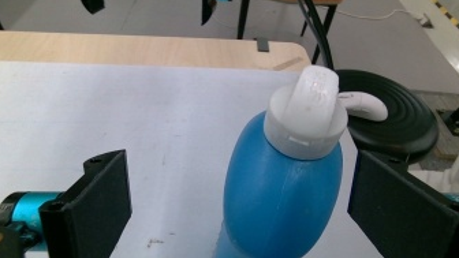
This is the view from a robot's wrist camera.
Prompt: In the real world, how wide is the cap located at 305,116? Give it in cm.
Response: 3.0

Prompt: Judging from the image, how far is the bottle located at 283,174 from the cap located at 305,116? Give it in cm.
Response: 2.5

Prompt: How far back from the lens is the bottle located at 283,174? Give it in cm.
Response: 12.0

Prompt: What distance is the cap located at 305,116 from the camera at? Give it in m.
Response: 0.109

